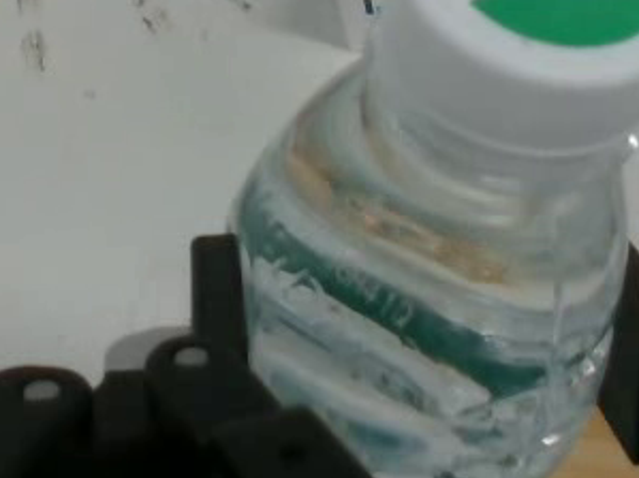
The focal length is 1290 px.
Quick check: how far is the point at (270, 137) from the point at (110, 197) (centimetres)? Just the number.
7.1

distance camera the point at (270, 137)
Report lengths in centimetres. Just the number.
53.0

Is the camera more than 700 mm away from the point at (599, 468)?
no

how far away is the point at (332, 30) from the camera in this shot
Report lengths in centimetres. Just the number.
54.3

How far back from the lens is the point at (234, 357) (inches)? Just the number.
5.7

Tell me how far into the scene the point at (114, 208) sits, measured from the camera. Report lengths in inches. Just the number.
20.7

